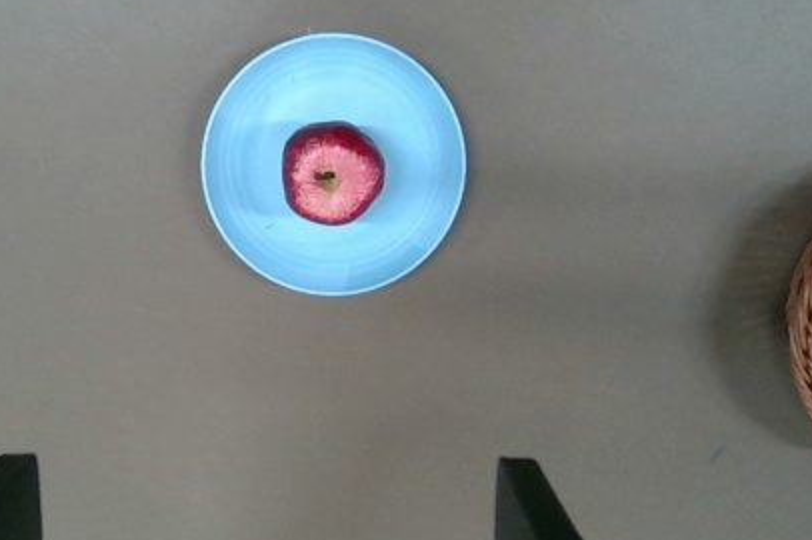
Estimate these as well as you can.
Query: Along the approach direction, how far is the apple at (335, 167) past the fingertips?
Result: 367 mm.
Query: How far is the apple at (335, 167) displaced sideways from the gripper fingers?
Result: Right by 22 mm.
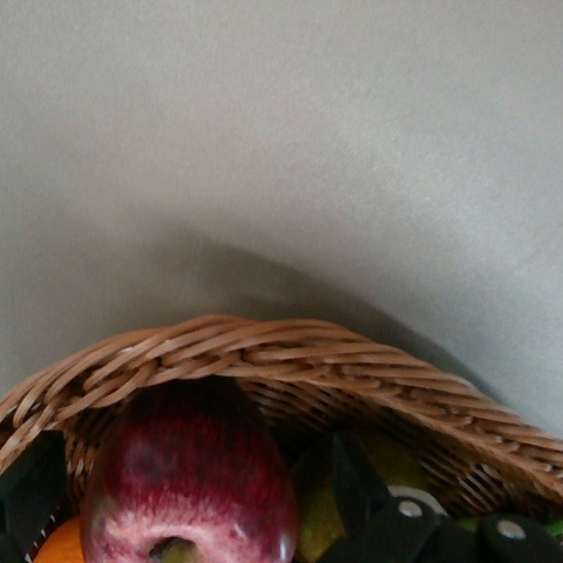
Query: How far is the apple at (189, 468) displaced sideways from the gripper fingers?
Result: Left by 1 mm.
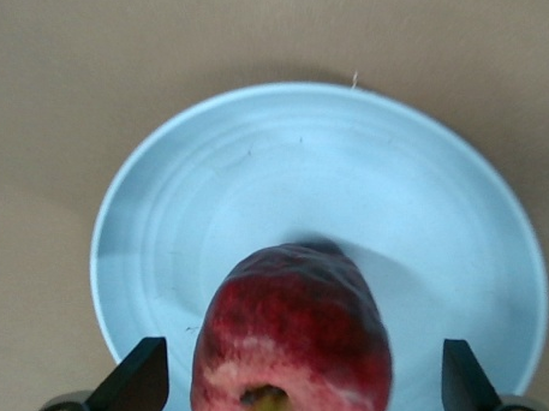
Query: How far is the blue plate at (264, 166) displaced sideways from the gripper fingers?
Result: Left by 20 mm.
